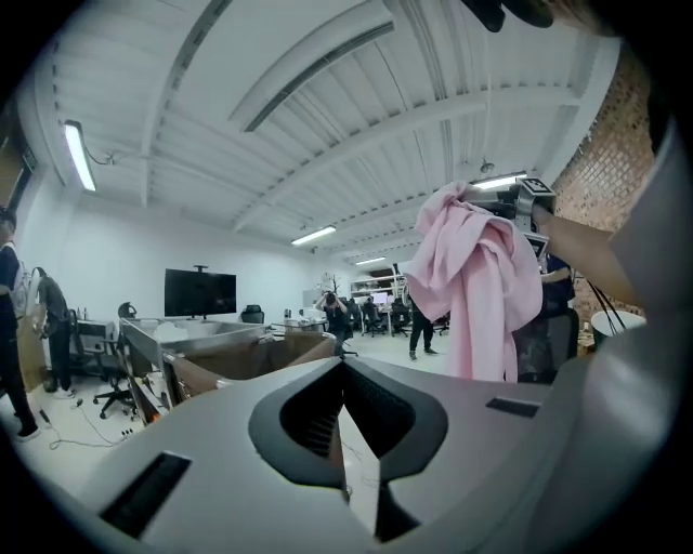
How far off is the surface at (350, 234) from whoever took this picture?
Around 4.50 m
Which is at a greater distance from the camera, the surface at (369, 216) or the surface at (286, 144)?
The surface at (369, 216)
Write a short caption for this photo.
Pink cloth held up in a busy workspace
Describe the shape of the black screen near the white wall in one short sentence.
It is a flat, wide rectangle.
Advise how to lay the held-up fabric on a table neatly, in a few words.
Spread it flat and smooth it out
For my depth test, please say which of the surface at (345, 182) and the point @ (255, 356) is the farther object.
The surface at (345, 182)
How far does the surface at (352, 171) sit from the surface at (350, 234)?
Around 2.38 m
